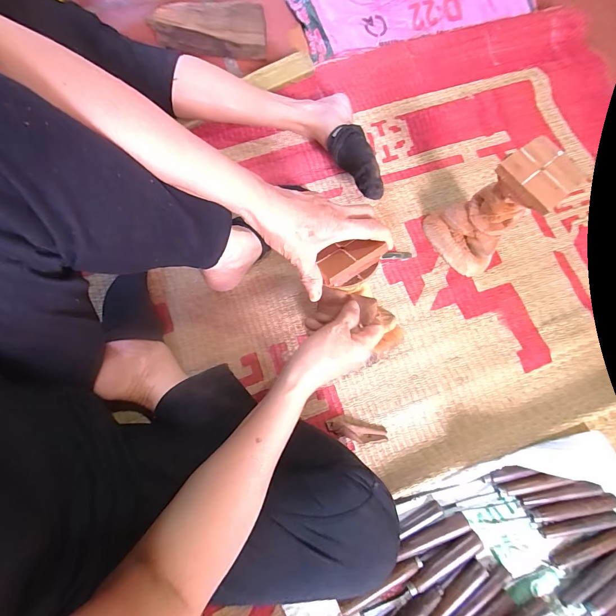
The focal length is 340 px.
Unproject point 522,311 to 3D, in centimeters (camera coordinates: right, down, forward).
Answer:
(33.2, 0.6, 52.9)

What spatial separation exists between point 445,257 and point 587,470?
1.088 ft

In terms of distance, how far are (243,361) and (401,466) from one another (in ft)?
0.866

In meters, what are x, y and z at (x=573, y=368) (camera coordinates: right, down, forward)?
(0.392, 0.090, 0.505)

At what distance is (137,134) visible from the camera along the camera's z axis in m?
0.260

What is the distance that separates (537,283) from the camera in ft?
1.773

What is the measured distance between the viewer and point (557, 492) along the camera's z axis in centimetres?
44.8

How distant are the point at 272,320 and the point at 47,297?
31.4cm

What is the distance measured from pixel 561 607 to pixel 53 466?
587 mm

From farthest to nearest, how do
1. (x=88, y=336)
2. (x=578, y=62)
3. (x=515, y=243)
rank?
(x=578, y=62)
(x=515, y=243)
(x=88, y=336)

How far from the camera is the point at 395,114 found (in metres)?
0.606

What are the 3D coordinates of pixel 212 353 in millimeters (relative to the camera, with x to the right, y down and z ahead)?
(-142, 67, 506)

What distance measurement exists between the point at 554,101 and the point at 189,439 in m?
0.823

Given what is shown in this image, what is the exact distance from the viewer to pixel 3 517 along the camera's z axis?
0.193 m

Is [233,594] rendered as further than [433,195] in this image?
No

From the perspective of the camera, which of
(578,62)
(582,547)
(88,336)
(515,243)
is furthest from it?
(578,62)

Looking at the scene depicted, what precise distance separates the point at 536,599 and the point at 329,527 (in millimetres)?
308

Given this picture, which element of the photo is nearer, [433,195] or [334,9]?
[433,195]

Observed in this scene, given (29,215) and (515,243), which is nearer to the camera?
(29,215)

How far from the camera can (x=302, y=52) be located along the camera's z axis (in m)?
0.609

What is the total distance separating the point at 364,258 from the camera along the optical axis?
364mm

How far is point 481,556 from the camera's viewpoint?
436 mm

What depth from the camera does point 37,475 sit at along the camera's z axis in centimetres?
24.0
